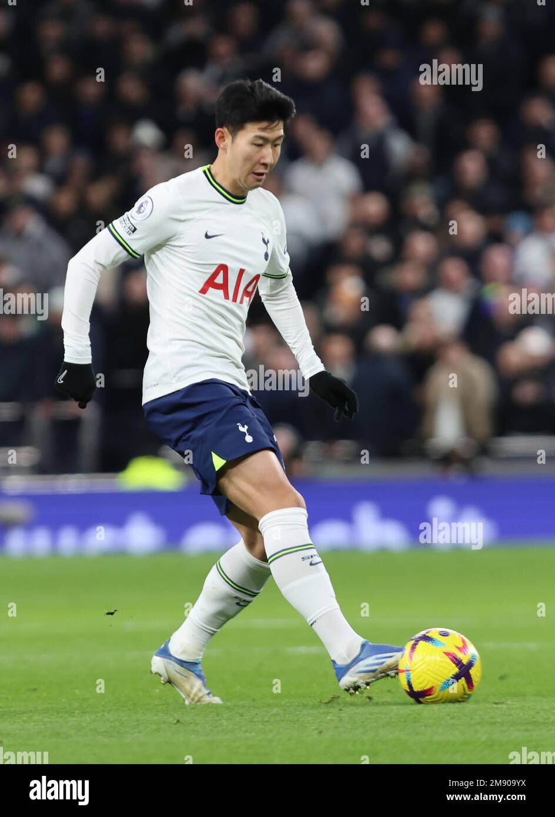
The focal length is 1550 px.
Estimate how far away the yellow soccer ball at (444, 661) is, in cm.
564.1
